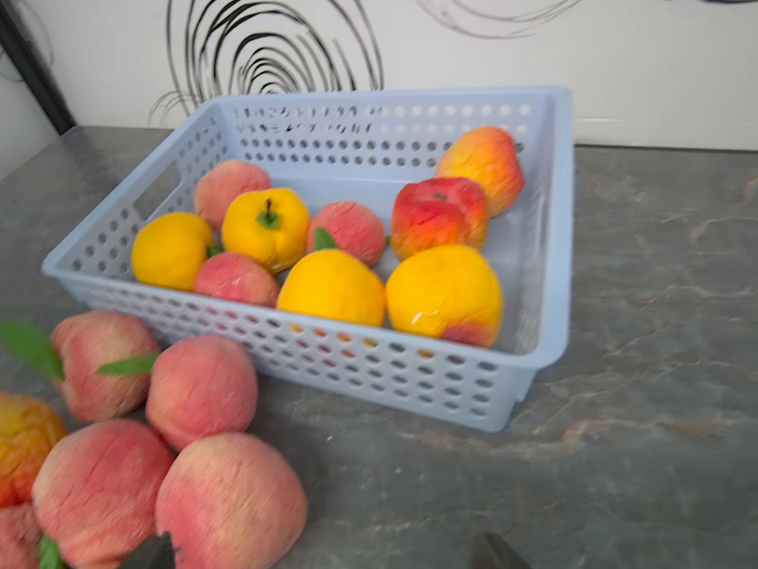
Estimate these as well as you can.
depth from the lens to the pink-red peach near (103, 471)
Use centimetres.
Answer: 20.7
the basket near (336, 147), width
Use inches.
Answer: 13.6
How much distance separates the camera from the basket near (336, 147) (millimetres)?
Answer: 419
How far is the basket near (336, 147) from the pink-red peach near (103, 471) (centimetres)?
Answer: 33.9
